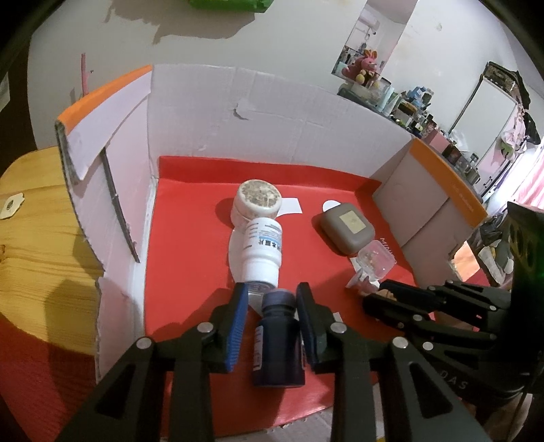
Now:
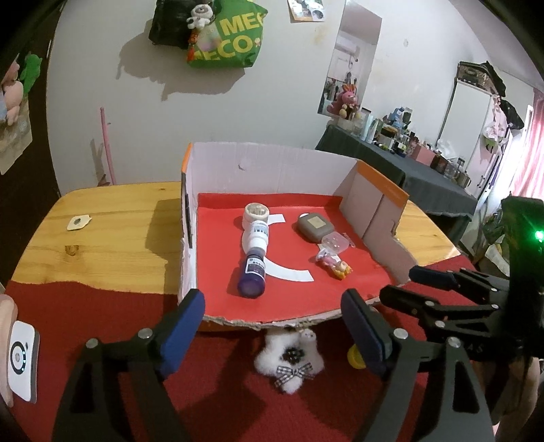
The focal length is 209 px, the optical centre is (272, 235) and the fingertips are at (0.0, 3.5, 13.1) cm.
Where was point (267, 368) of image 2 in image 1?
out of view
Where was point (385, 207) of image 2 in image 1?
[447, 216]
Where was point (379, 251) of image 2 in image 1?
[425, 272]
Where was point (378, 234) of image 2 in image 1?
[428, 249]
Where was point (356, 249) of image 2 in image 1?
[397, 267]
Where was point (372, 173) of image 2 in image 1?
[436, 163]
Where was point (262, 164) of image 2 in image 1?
[278, 113]
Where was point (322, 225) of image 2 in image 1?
[361, 229]
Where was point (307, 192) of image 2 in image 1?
[335, 168]
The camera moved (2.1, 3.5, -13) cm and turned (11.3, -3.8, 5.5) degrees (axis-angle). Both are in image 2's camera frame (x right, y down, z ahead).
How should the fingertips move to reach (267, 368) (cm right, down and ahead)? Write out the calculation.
In image 1: out of view, so can't triangulate
Depth by eye ≈ 14.9 cm
Right of the camera ≈ -0.4 cm
Down from the camera ≈ 11.0 cm
From the fingertips = (right, down, depth) - fingertips = (-0.4, 11.0, 14.9) - (0.0, 3.5, 13.1) = (-0.4, 7.5, 1.8) cm
Would closing now pinch that exact spot? no
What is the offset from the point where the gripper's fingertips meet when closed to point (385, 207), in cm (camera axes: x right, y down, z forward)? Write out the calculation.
In image 1: (447, 216)
Lens distortion: too large to triangulate
Depth by eye ≈ 28.2 cm
Right of the camera ≈ 17.2 cm
Down from the camera ≈ -4.3 cm
From the fingertips = (right, down, depth) - fingertips = (17.2, -4.3, 28.2) - (0.0, 3.5, 13.1) = (17.2, -7.8, 15.1) cm
Would closing now pinch that exact spot? no
